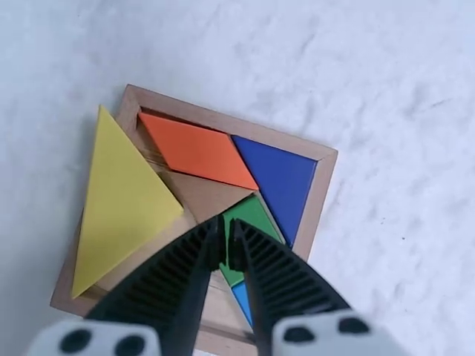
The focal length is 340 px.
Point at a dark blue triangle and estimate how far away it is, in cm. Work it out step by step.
Location: (286, 182)
Edges: (260, 192), (317, 162)
Size in the image = √((317 - 260)² + (192 - 162)²) = 64 px
Actual size ≈ 3.6 cm
Depth = focal length · actual size / size in the image = 340 · 3.6 / 64 = 19.1 cm
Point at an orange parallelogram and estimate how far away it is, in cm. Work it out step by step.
Location: (199, 151)
Edges: (192, 175), (204, 128)
Size in the image = √((204 - 192)² + (175 - 128)²) = 49 px
Actual size ≈ 2.6 cm
Depth = focal length · actual size / size in the image = 340 · 2.6 / 49 = 18.0 cm
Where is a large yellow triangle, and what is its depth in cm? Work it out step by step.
Location: (122, 196)
Edges: (85, 201), (180, 215)
Size in the image = √((180 - 85)² + (215 - 201)²) = 96 px
Actual size ≈ 4.9 cm
Depth = focal length · actual size / size in the image = 340 · 4.9 / 96 = 17.4 cm
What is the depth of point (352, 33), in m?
0.199
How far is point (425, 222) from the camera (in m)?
0.193
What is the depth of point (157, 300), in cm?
8.9
